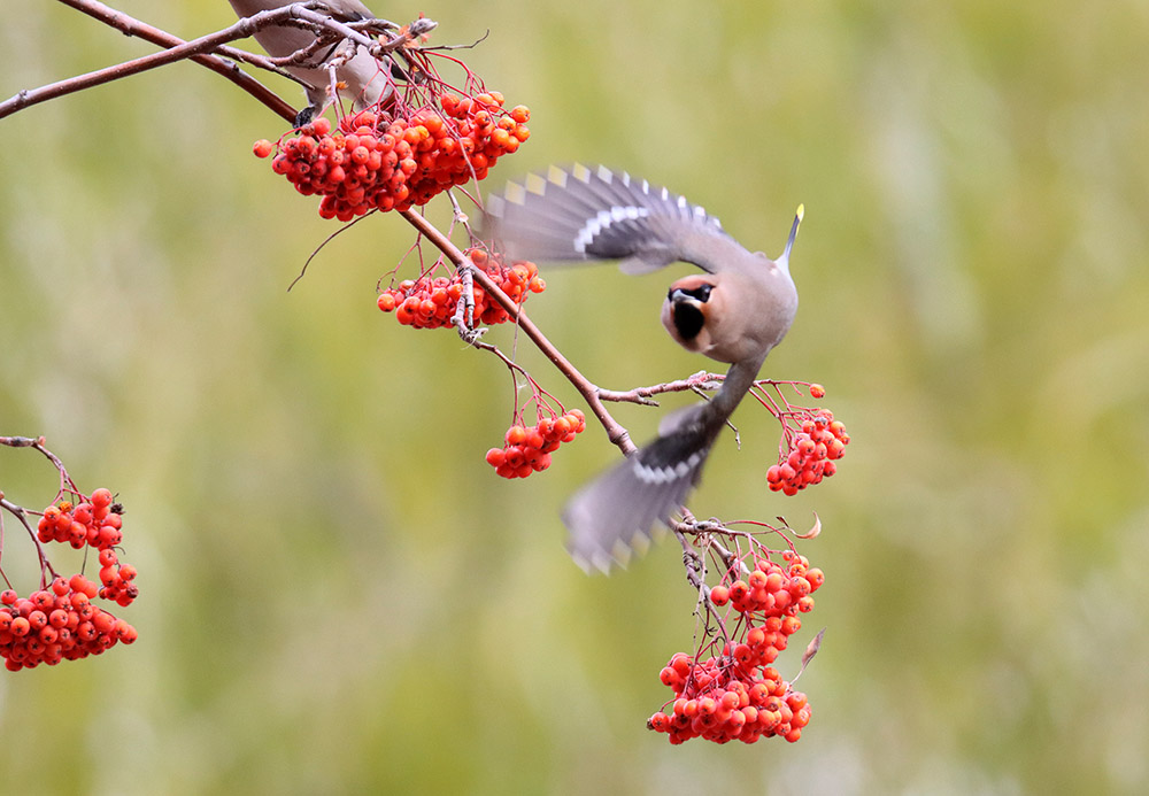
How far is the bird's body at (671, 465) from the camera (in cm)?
1080.4
